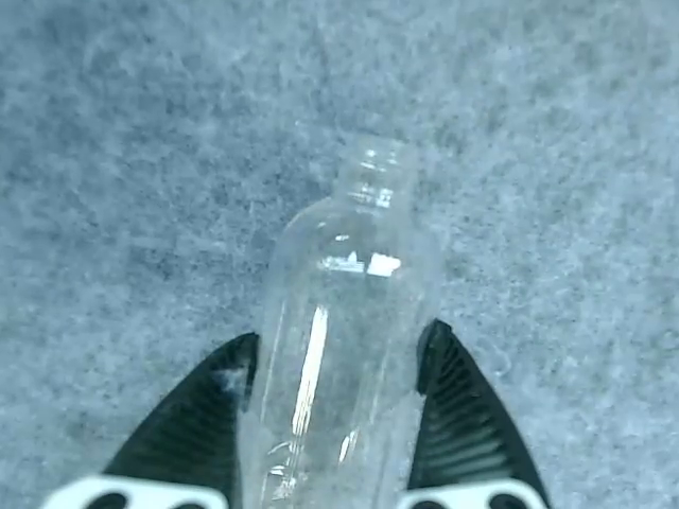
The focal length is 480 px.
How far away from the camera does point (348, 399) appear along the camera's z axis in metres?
0.14

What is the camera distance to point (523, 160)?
128mm

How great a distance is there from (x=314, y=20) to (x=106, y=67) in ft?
0.17

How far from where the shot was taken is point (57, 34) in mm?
112

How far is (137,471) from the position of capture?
0.08 meters

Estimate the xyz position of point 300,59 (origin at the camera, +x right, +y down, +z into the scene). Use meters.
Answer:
(-0.012, -0.048, 0.117)

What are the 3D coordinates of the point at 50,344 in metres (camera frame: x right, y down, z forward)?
(-0.083, 0.024, 0.132)

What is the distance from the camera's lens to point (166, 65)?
0.12m

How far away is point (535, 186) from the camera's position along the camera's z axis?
0.13 meters

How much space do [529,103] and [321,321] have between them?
7.9cm

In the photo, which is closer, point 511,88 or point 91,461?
point 511,88

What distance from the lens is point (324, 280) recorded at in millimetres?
126

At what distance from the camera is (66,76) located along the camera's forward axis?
4.49 inches

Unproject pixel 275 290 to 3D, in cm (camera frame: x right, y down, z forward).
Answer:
(-2.0, 0.9, 12.8)

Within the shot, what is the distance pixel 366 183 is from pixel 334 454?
7.9 centimetres

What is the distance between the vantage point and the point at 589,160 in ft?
0.42

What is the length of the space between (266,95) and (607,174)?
9.3 cm

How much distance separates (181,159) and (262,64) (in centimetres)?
3.1

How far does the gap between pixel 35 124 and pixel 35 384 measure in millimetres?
72
